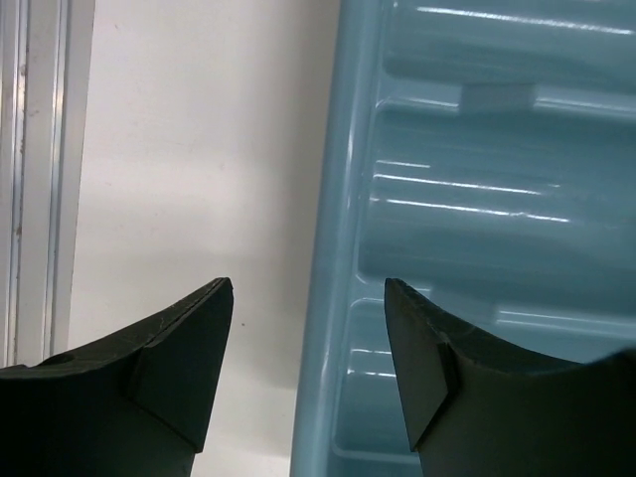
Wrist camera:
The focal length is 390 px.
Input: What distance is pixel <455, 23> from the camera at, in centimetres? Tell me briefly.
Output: The estimated depth of pixel <455, 23> from the camera is 25.8 centimetres.
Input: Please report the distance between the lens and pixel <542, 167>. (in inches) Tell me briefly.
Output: The distance between the lens and pixel <542, 167> is 10.3 inches.
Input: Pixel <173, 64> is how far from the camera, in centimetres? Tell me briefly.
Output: The z-distance from the camera to pixel <173, 64> is 27.3 centimetres.
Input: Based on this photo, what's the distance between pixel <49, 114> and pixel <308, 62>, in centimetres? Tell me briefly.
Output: A string stretched from pixel <49, 114> to pixel <308, 62> would measure 20.3 centimetres.
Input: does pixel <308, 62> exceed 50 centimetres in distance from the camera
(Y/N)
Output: N
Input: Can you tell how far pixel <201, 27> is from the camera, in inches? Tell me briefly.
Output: From the lens, pixel <201, 27> is about 10.6 inches away.
